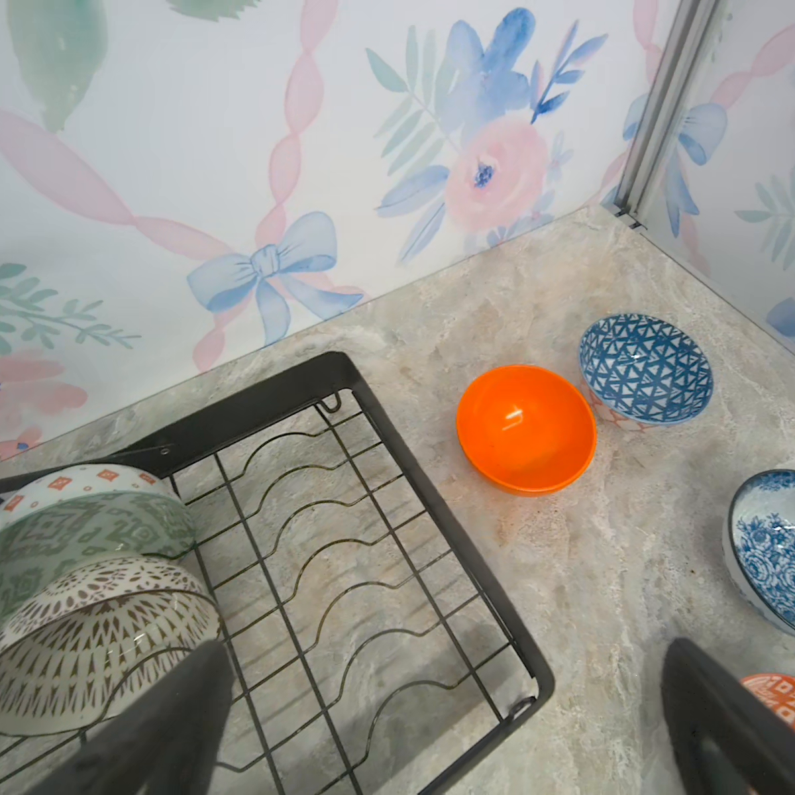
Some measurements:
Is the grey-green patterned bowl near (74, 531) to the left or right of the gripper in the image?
left

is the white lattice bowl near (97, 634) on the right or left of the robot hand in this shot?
left

